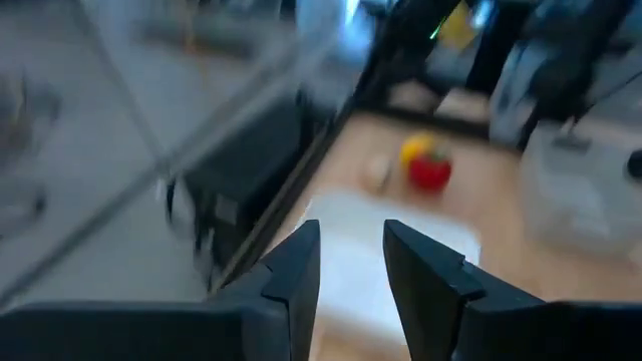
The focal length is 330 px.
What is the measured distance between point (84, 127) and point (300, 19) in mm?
2479

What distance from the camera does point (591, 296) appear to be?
39.7cm

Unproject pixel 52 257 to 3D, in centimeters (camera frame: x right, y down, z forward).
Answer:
(-114.3, 31.0, 135.5)

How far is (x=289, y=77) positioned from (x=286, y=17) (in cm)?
147.6

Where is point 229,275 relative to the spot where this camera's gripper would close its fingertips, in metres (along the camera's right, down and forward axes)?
(-0.121, 0.088, 0.270)

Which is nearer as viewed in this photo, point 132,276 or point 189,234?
point 132,276

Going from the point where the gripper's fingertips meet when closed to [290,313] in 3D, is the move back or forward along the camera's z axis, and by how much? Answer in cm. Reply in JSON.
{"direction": "back", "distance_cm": 4.8}

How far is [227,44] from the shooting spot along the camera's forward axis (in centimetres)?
306.9

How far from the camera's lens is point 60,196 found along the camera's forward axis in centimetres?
160.6

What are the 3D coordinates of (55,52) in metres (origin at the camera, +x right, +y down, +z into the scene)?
(-2.328, -1.138, 2.792)

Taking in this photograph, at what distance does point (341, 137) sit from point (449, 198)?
22.6 cm

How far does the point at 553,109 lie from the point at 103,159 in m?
2.06

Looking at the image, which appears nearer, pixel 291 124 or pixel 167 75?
pixel 291 124

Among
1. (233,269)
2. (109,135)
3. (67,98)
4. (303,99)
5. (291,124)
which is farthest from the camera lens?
(67,98)

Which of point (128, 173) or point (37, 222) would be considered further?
point (128, 173)

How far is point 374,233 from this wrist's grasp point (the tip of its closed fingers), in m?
0.32

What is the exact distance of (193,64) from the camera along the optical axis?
2733 millimetres

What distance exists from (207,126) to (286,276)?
2178mm

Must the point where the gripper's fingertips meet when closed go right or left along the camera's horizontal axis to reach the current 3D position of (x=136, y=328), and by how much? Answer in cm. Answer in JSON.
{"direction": "left", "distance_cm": 3.1}

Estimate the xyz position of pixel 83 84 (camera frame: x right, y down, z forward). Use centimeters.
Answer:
(-180.4, -74.4, 241.6)

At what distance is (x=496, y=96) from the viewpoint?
70.5 cm

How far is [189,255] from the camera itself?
1.39 meters

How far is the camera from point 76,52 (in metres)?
2.81

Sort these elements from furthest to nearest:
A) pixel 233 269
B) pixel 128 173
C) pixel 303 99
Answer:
pixel 128 173
pixel 303 99
pixel 233 269

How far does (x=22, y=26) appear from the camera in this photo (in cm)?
314.4

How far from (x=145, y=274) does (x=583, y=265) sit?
4.623ft

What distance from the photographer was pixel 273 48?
305.2 centimetres
